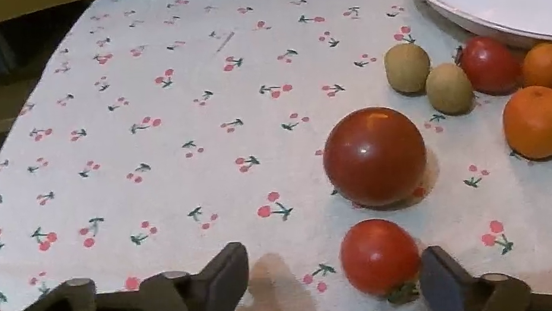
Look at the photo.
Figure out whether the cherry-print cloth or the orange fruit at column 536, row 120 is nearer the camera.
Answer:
Comparing the orange fruit at column 536, row 120 and the cherry-print cloth, the smaller distance from the camera belongs to the orange fruit.
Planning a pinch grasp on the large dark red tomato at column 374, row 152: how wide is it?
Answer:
The large dark red tomato at column 374, row 152 is roughly 1.6 in across.
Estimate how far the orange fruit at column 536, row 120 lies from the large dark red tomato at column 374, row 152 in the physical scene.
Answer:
The distance from the large dark red tomato at column 374, row 152 to the orange fruit at column 536, row 120 is 3.2 in.
